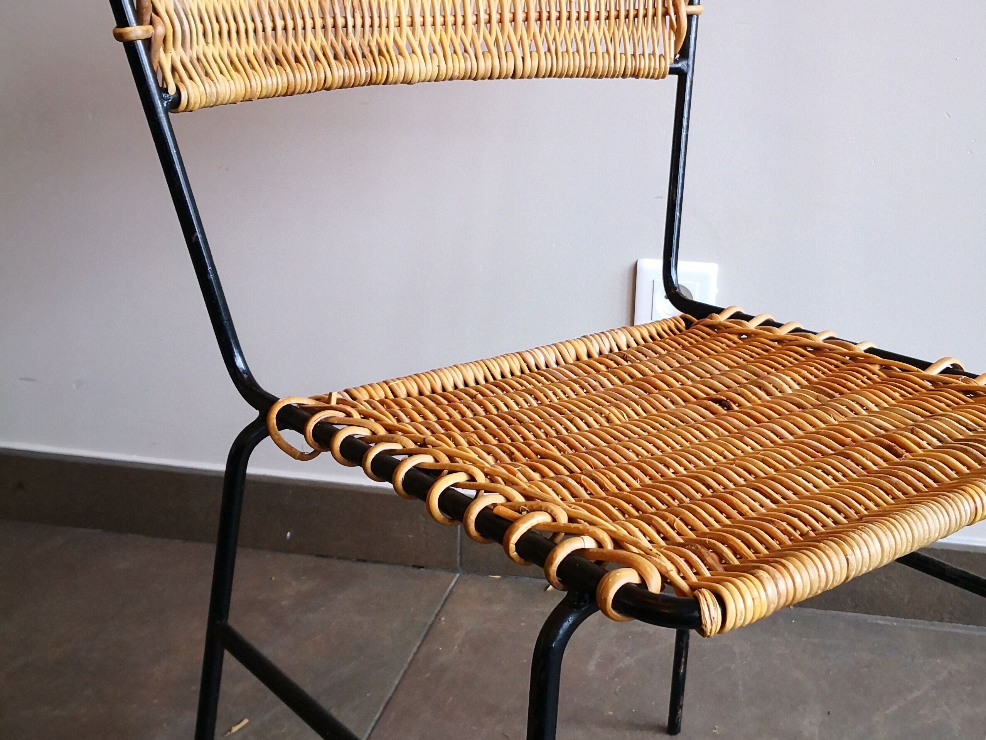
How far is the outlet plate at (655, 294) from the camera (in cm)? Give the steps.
Endpoints: (634, 292), (717, 292)
Real span: about 8.4 cm
Apparent span = 717 - 634 = 83 px
Focal length: about 1190 px
Distance = focal length * real span / apparent span = 1190 * 8.4 / 83 = 120.4 cm
